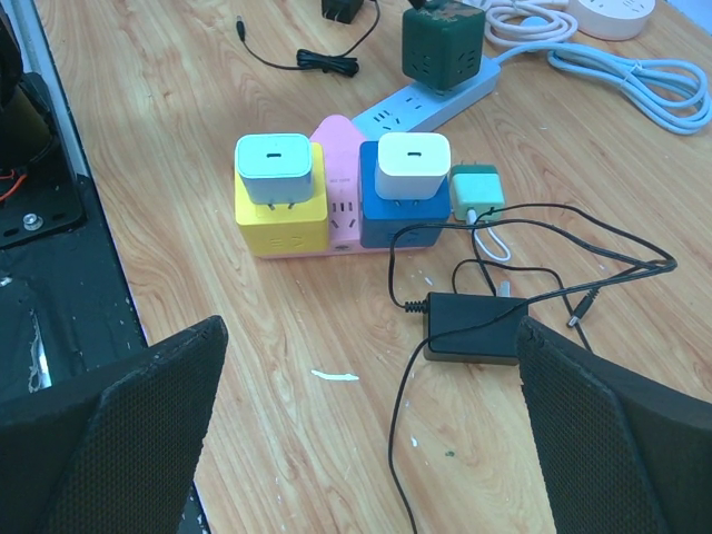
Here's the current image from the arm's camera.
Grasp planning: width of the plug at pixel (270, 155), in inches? 1.7in
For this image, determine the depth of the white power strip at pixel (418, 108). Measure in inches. I'd say 17.7in.
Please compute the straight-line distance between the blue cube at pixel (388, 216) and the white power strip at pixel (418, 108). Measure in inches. roughly 7.0in
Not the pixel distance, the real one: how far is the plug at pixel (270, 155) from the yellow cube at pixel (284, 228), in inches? Just about 2.2in.
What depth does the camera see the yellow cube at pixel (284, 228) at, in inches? About 12.4in from the camera.
